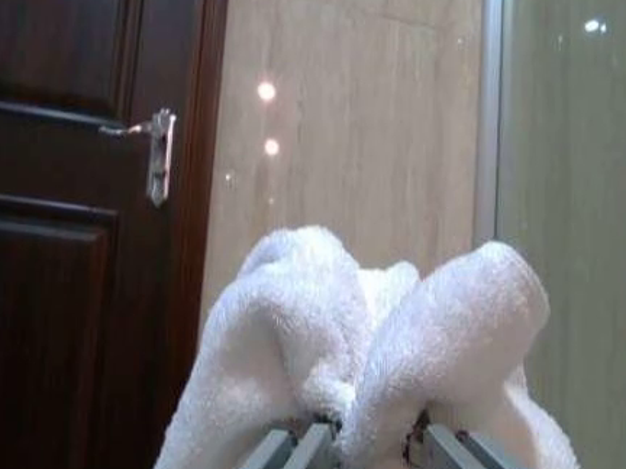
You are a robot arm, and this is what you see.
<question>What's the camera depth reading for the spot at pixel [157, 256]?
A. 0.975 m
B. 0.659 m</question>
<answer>A</answer>
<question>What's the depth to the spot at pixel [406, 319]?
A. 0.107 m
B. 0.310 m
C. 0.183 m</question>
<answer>C</answer>
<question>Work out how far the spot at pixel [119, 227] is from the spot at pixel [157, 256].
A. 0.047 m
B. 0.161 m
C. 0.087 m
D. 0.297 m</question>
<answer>C</answer>
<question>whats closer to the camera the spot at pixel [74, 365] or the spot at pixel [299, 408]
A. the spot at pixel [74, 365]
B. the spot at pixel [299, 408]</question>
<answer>B</answer>
